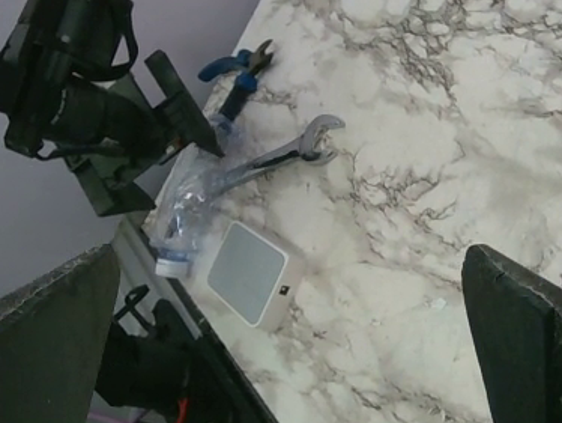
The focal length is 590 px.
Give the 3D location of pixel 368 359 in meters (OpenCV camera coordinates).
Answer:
(0.063, 0.104, 0.422)

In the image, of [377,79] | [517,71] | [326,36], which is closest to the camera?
[517,71]

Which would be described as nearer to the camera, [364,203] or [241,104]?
[364,203]

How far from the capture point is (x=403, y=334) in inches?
15.93

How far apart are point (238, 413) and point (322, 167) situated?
0.731 feet

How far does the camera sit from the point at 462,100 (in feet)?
1.40

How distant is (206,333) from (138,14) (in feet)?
1.27

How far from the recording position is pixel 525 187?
1.198 feet

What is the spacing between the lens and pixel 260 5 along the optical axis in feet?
2.33

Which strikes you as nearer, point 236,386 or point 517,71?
point 517,71

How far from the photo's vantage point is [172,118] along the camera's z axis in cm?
53.9

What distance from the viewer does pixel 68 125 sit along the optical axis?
448 mm

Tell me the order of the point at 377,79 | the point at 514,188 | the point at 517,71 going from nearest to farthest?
1. the point at 514,188
2. the point at 517,71
3. the point at 377,79

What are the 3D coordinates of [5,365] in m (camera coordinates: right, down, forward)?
(-0.045, 0.025, 0.100)

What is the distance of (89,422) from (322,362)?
1.218 feet

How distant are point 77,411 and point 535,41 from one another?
1.240 ft

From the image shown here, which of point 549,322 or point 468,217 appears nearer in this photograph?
point 549,322

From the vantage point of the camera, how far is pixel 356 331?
43.8 centimetres

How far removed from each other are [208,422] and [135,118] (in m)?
0.27

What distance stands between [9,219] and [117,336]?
0.32 metres

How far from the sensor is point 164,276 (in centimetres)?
63.0

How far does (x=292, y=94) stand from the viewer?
1.962 ft

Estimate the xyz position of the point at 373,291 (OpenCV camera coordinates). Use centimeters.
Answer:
(6.9, 5.9, 43.6)
